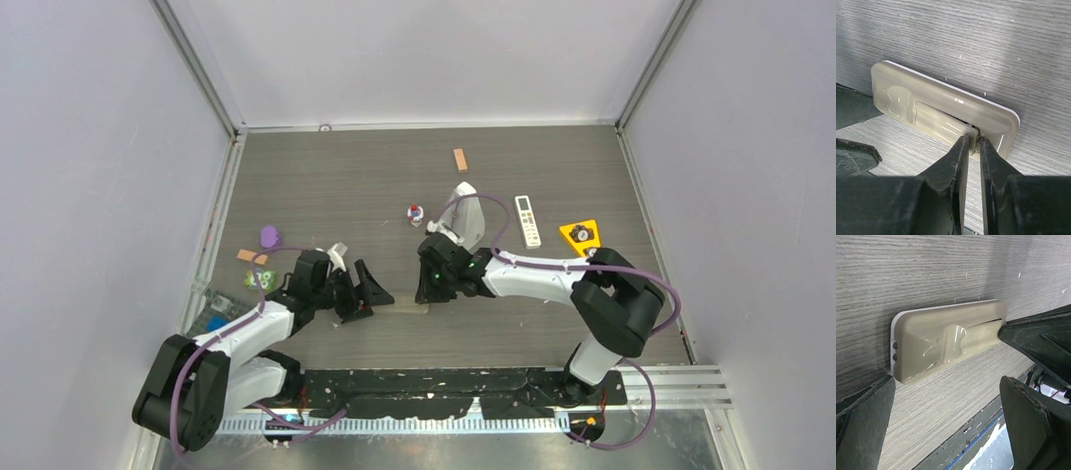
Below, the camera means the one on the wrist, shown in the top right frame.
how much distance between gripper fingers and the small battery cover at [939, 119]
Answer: 3.3 centimeters
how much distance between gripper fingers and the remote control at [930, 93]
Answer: 4.9 centimeters
